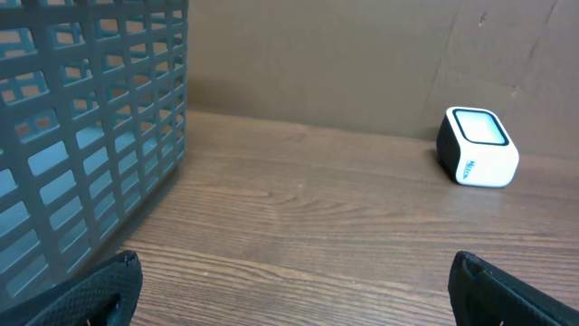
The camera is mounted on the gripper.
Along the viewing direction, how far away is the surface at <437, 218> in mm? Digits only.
385
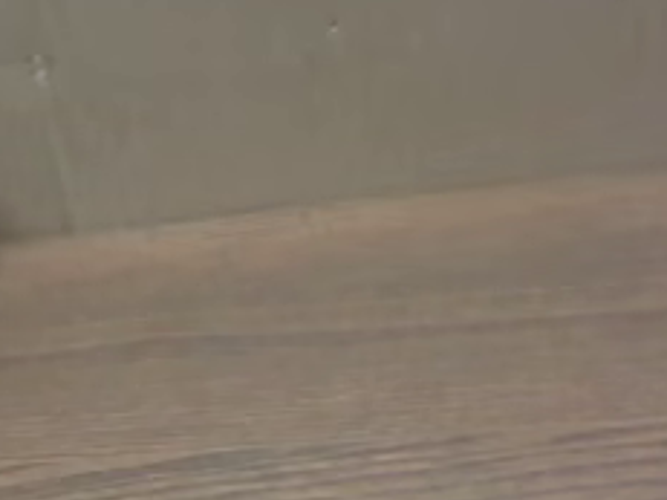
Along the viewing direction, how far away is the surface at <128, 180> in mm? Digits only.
629
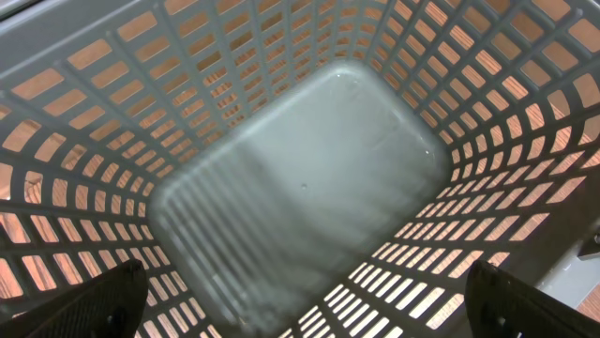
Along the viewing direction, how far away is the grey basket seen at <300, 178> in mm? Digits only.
395
